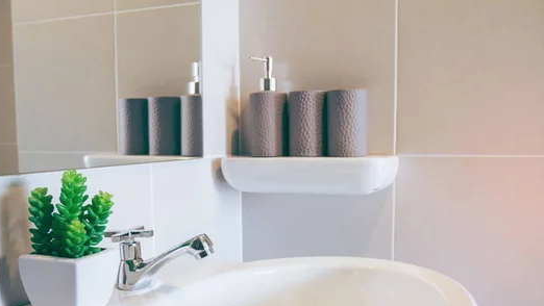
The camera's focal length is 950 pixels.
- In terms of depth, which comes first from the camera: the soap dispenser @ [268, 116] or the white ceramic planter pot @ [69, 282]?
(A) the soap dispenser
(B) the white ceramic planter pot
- (B)
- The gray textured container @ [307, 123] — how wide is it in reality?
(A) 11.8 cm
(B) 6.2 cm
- (B)
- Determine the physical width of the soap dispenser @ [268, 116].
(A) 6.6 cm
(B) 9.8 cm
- (A)
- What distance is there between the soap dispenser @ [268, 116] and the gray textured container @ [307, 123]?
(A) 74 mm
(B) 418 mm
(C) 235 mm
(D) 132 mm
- (A)
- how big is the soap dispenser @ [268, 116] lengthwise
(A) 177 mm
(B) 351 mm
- (A)
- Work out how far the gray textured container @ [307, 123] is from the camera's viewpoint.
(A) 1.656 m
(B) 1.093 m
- (A)
